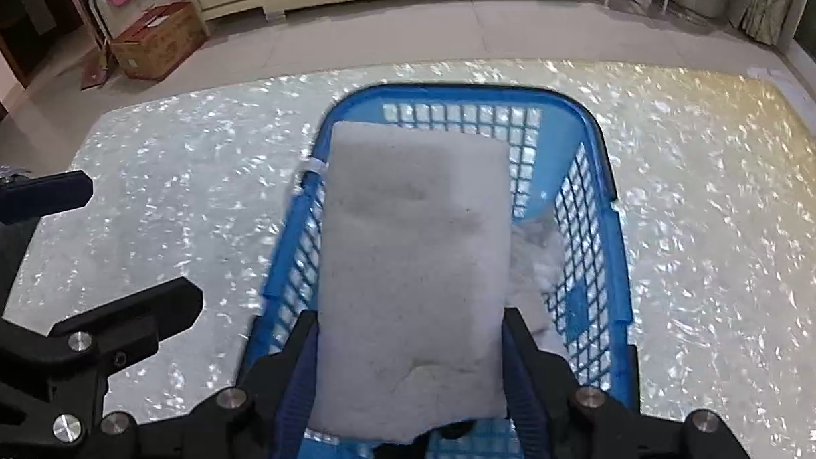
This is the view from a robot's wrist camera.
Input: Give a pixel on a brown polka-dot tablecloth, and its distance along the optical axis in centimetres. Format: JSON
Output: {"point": null, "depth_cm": null}
Input: Give a pixel on a white foam sponge block, and its distance along the optical axis in centimetres. Format: JSON
Output: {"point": [414, 273], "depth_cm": 11.3}
Input: Looking at this photo, what's the depth of the blue plastic basket seen at (597, 240) (centimetres)? Format: JSON
Output: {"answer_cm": 20.6}
